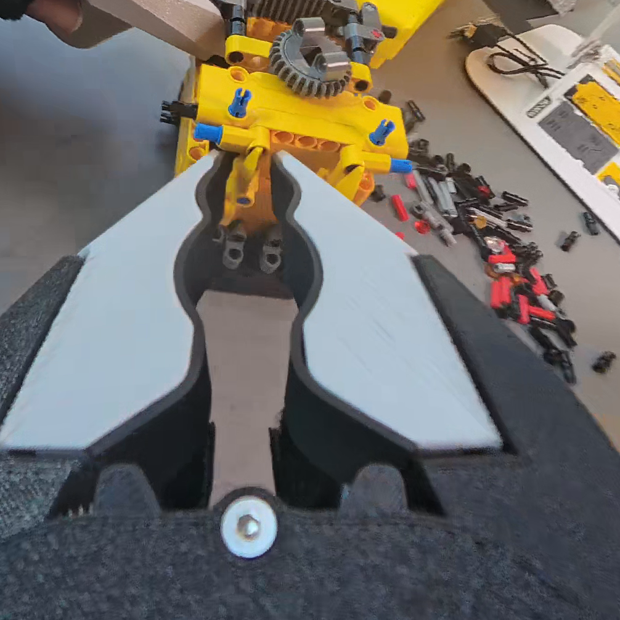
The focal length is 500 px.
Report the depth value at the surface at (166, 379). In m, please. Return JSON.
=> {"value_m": 0.073}
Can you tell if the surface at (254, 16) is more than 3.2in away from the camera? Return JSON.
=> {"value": true}
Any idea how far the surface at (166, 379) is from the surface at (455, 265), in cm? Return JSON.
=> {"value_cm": 23.9}
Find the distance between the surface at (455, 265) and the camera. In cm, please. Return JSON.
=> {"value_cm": 28.7}
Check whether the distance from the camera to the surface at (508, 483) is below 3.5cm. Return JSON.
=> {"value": false}
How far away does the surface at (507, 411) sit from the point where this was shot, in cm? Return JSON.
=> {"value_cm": 7.5}
